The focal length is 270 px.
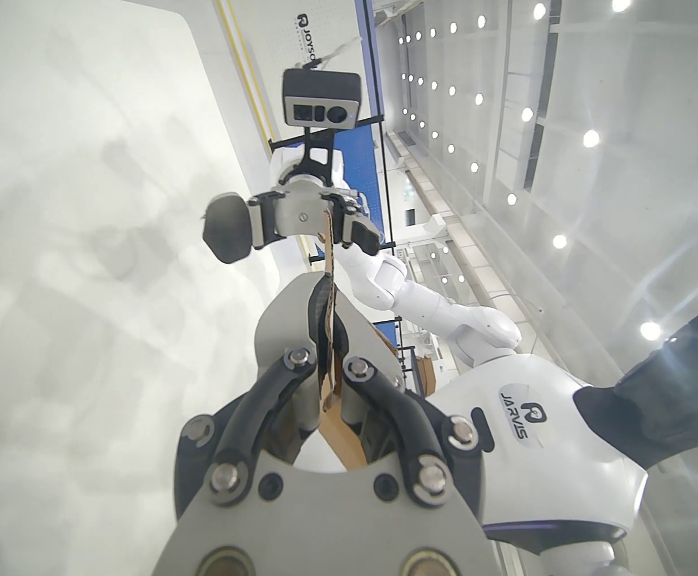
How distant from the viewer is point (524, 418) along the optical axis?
1.309ft

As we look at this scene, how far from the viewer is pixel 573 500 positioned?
337 mm

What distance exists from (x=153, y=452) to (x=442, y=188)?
7420mm

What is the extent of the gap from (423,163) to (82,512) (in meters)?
7.885

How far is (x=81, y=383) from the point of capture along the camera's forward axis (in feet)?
0.659

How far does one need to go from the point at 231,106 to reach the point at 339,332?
2.650 meters

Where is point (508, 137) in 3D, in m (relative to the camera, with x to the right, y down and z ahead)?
(2.721, -2.579, 4.714)

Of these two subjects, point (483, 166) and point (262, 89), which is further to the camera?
point (483, 166)

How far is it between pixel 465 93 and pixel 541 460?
6.769 meters

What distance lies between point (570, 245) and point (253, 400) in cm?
513.5

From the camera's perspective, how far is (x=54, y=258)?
194mm

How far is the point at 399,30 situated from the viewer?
19.515 ft

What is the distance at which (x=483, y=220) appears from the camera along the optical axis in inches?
227.45

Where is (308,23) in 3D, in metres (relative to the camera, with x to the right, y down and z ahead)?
(-0.326, -2.162, 2.134)

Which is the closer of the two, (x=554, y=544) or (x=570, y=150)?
(x=554, y=544)

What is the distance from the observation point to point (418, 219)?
265.07 inches

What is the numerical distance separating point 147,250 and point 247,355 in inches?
11.31

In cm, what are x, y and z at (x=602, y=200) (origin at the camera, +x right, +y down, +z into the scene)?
(317.5, -109.6, 339.9)

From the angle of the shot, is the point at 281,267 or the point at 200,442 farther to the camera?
the point at 281,267

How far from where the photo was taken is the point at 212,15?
1.962 meters

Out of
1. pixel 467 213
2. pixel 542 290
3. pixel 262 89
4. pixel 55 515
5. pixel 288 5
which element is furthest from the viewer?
pixel 467 213

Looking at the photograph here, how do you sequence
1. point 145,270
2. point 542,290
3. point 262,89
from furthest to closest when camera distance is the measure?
point 542,290 → point 262,89 → point 145,270

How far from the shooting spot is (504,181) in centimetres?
504.0
